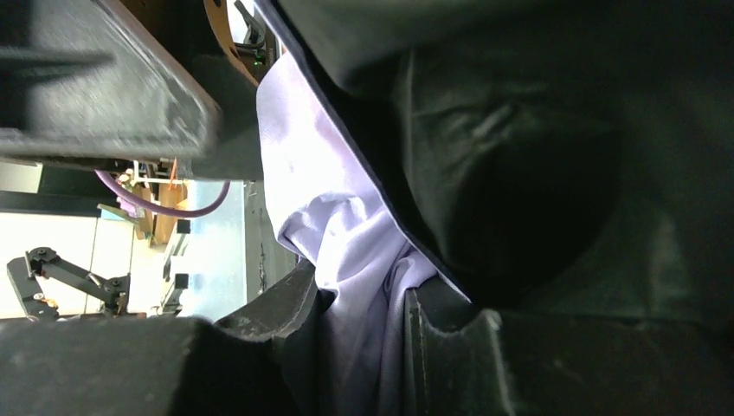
### Could you estimate how far the spot at pixel (74, 194) is from the camera? (Unit: centimeters)
Roughly 234.9 centimetres

### Where along the depth axis is the spot at pixel (241, 316), counting from the camera? (Unit: centimeters)
Roughly 7.7 centimetres

### Let me know the depth of the lilac fabric at (363, 286). (Unit: centimeters)
Roughly 10.3 centimetres

### distance from camera to the spot at pixel (233, 141)? (Unit: centimeters)
Roughly 16.1 centimetres

### Measure the straight-line distance from the spot at pixel (233, 141) to the lilac fabric at (363, 286). (Unit: centimeters)
Roughly 9.5 centimetres

### What's the distance from my viewpoint to the spot at pixel (50, 98)? (Unit: centimeters)
Roughly 9.3 centimetres

